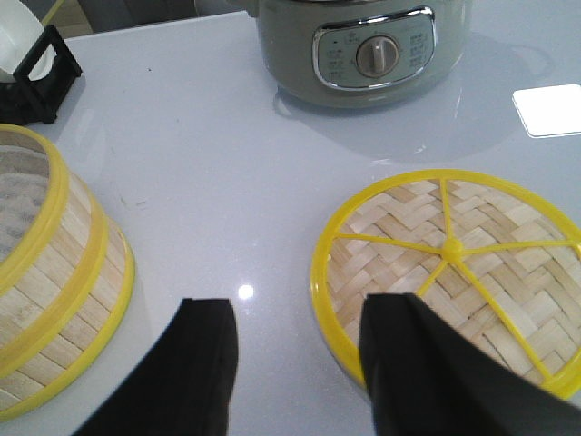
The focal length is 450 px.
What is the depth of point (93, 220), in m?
0.373
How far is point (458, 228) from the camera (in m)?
0.358
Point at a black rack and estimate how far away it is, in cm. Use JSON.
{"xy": [29, 100], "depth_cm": 58.6}
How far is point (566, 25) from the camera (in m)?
0.566
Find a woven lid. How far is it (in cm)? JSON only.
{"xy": [488, 253], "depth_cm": 33.8}
